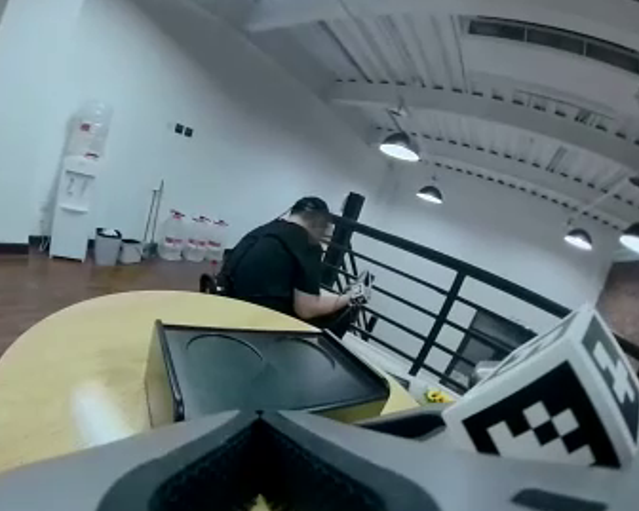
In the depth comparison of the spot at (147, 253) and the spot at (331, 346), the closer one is the spot at (331, 346).
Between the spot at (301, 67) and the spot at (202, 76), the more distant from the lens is the spot at (301, 67).
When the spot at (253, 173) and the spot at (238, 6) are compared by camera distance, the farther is the spot at (253, 173).
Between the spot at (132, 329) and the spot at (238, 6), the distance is 11.3 feet.
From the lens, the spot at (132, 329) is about 1.1 feet away.
